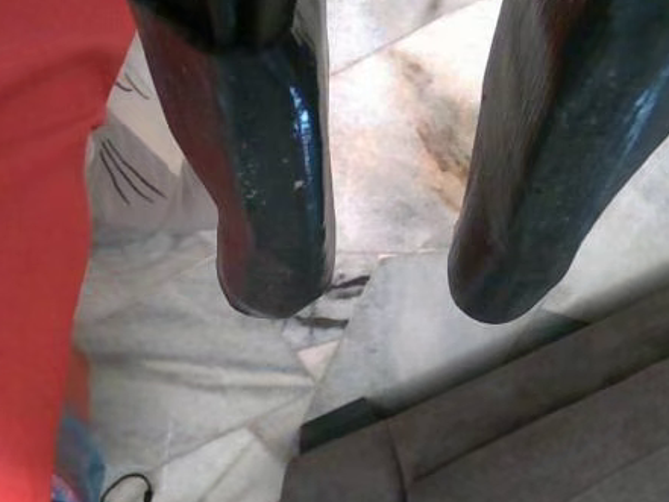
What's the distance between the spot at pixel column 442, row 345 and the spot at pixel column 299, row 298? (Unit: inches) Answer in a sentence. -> Taking depth into account, the spot at pixel column 442, row 345 and the spot at pixel column 299, row 298 are 34.5 inches apart.
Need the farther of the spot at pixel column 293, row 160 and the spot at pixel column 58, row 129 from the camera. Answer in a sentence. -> In this photo, of the spot at pixel column 293, row 160 and the spot at pixel column 58, row 129, the more distant one is the spot at pixel column 58, row 129.
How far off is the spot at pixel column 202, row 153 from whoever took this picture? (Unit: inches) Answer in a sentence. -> The distance from the camera to the spot at pixel column 202, row 153 is 2.5 inches.
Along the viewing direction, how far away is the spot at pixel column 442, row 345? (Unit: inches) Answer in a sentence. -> The spot at pixel column 442, row 345 lies at roughly 37.0 inches from the camera.
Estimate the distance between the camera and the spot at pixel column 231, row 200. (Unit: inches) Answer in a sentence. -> The distance between the camera and the spot at pixel column 231, row 200 comes out to 2.6 inches.
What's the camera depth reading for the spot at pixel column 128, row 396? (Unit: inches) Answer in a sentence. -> In this image, the depth of the spot at pixel column 128, row 396 is roughly 35.2 inches.
